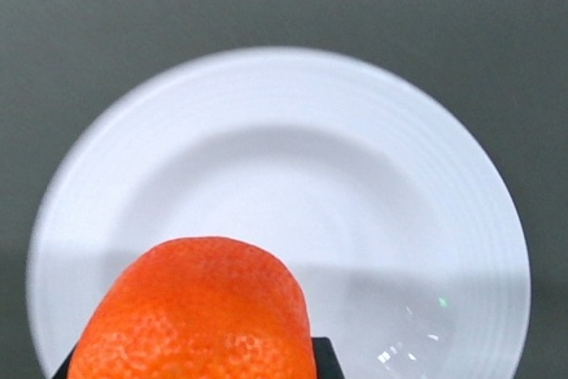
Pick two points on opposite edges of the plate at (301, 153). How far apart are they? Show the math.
Physical size: about 21.4 cm
Edges: (45, 195), (526, 258)
Size in the image = sqrt((526 - 45)^2 + (258 - 195)^2) = 485 px
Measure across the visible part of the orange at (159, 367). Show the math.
Physical size: about 5.8 cm
Edges: (69, 367), (314, 367)
Size in the image = 314 - 69 = 245 px
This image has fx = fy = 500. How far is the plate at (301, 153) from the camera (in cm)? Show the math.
Distance = focal length * physical size / size in the image = 500 * 21.4 / 485 = 22.1 cm
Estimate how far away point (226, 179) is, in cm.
23.4
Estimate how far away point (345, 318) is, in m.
0.246
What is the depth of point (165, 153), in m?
0.221
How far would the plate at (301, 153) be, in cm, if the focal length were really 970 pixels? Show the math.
Distance = focal length * physical size / size in the image = 970 * 21.4 / 485 = 42.8 cm
